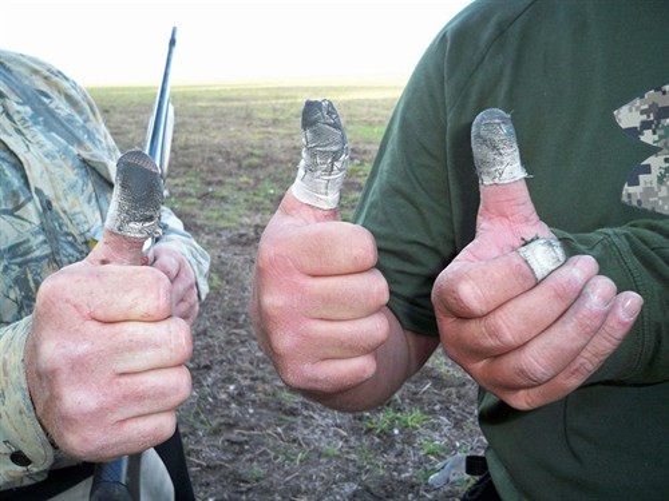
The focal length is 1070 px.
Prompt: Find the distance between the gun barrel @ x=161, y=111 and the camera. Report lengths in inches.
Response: 59 in.

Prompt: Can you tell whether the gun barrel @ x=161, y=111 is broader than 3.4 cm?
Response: No.

